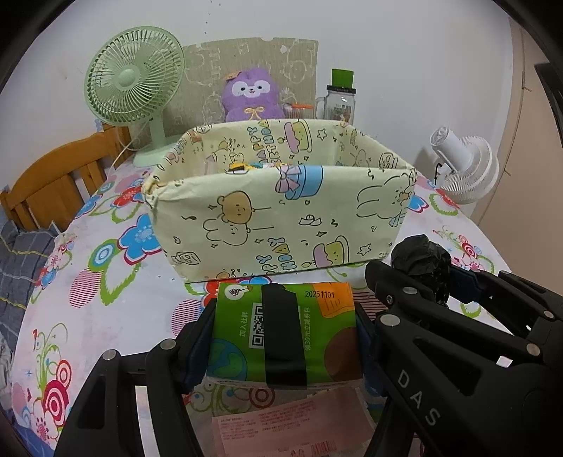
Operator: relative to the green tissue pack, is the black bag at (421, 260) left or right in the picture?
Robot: right
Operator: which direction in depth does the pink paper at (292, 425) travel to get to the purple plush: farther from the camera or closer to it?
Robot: farther
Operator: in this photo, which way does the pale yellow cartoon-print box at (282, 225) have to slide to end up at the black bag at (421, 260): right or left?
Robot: right
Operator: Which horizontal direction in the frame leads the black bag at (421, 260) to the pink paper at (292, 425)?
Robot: left
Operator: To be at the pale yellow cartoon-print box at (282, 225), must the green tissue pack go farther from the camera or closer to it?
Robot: farther
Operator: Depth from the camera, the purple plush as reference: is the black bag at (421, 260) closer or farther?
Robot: closer
